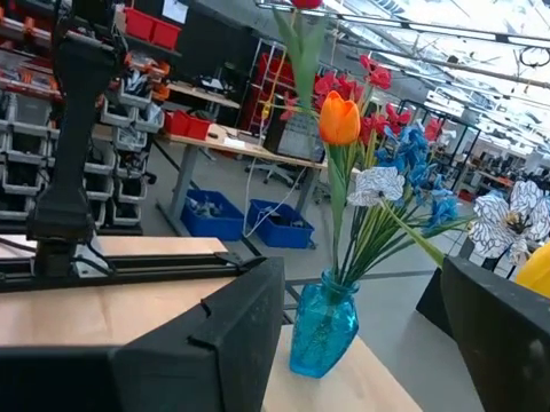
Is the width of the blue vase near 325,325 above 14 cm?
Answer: no
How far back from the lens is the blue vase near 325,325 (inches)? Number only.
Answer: 16
